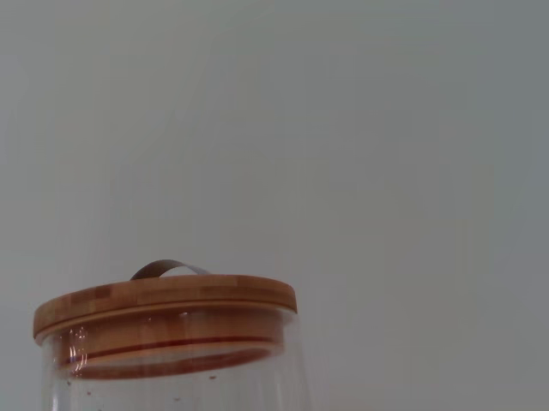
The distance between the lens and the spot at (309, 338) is 0.415 m.
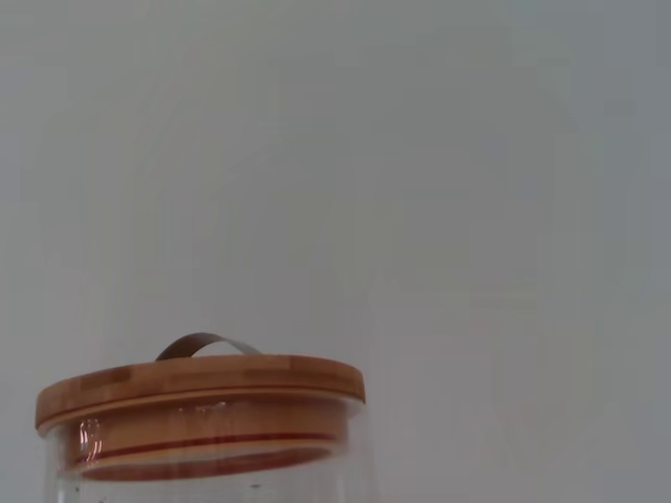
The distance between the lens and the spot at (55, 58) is 0.545 m.
